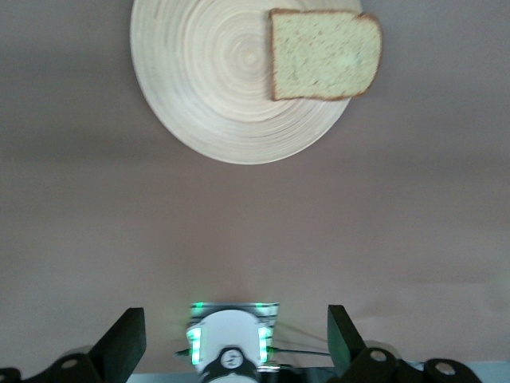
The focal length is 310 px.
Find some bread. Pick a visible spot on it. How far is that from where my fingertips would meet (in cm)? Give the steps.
Where the fingertips would meet: pixel (238, 311), depth ≈ 16.4 cm
Bread: pixel (327, 51), depth ≈ 39.9 cm
Ahead = object depth - fingertip depth = 39.9 - 16.4 = 23.5 cm
Right of the fingertips ≈ 10.1 cm
Down from the fingertips ≈ -24.8 cm
Distance = √(ahead² + right² + down²) = √(23.5² + 10.1² + (-24.8)²) = 35.6 cm
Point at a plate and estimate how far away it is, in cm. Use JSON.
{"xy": [201, 52], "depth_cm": 41.6}
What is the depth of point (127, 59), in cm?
42.2
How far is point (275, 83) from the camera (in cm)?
43.0
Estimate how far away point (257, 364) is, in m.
0.65
